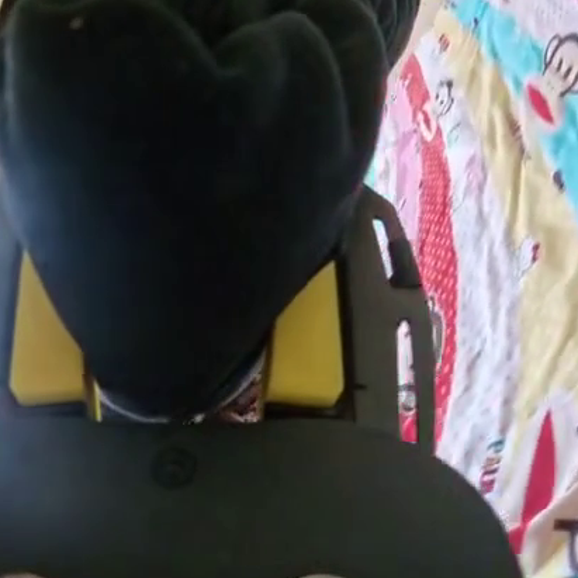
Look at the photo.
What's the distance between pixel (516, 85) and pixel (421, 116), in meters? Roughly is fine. Just about 0.40 m.
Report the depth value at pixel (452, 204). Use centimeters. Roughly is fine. The depth is 66 cm.
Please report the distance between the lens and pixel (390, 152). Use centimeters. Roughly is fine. 110 cm, roughly.
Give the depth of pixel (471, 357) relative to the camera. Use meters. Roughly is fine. About 0.47 m from the camera.
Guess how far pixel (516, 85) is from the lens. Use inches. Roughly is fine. About 23 in from the camera.
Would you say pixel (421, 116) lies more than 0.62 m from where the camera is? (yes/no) Yes
